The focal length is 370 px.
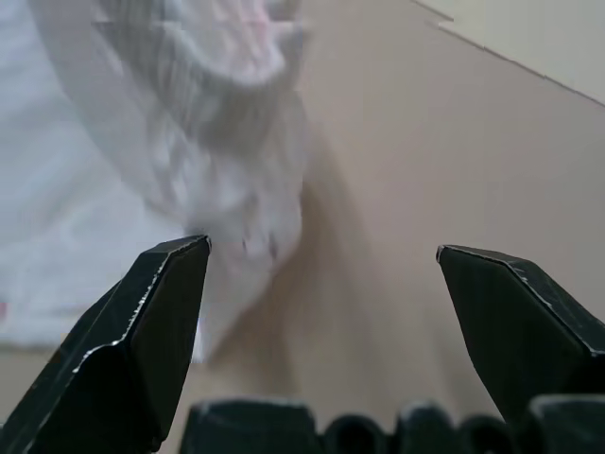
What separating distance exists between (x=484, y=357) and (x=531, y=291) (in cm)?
2.1

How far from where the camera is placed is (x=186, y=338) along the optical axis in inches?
3.10

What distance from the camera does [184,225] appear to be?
96 millimetres

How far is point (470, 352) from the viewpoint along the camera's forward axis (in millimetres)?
86

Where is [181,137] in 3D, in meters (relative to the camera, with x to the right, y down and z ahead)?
(-0.027, -0.021, 0.088)

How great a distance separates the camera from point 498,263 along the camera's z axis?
0.076 meters

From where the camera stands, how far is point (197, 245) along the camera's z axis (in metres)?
0.087

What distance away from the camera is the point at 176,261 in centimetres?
7.4

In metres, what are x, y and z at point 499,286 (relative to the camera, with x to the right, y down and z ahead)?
(0.041, 0.012, 0.075)

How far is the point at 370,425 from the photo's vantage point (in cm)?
6.0

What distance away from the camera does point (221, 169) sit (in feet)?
0.298

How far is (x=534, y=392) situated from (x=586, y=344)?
1.5cm

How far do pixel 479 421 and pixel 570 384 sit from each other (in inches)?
0.69

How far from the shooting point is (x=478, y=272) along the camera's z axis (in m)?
0.083

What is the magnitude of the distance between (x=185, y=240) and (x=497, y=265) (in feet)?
0.224

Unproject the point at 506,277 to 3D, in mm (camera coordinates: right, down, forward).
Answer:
(41, 10, 73)
